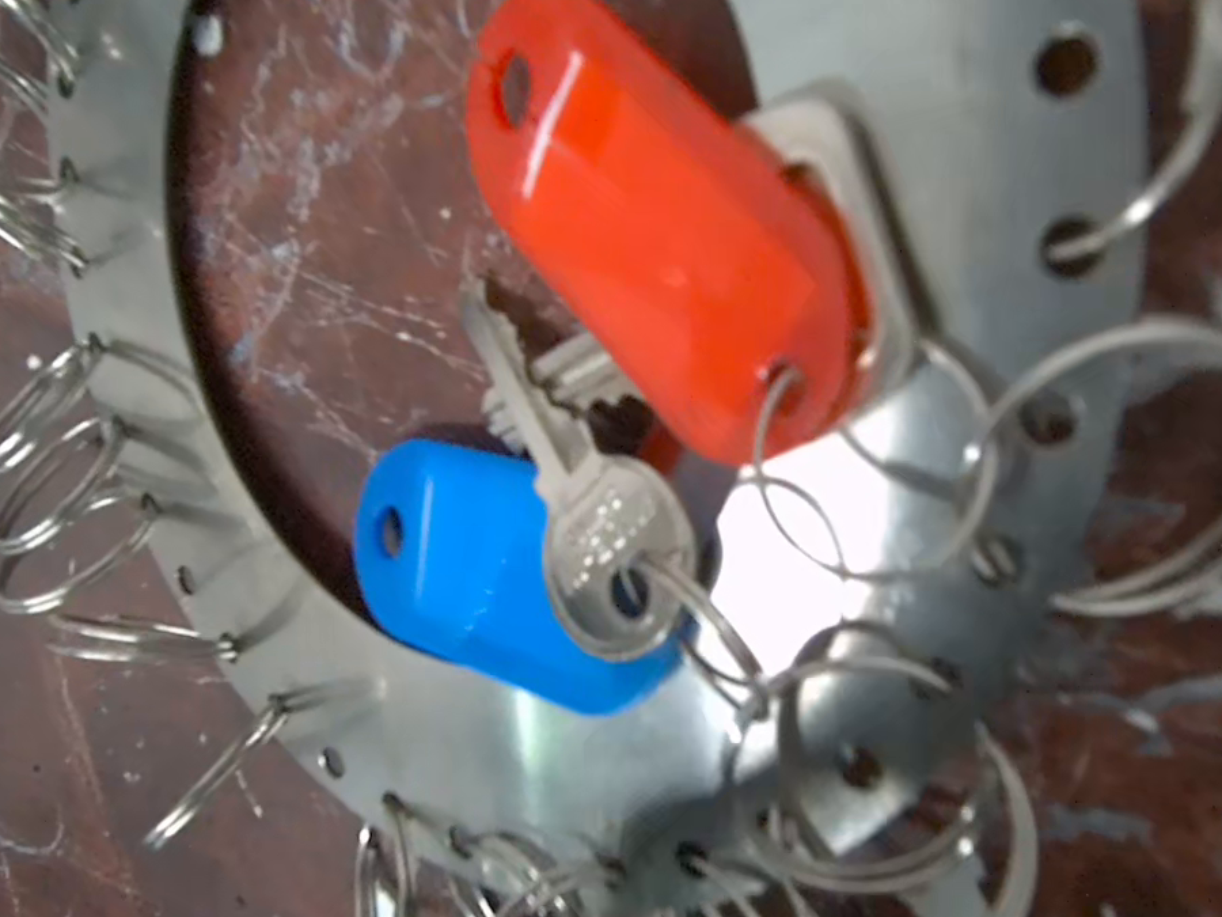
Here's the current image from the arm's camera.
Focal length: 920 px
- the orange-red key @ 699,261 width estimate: 2.2 centimeters
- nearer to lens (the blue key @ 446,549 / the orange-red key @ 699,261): the orange-red key
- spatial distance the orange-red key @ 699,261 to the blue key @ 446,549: 4.7 centimeters
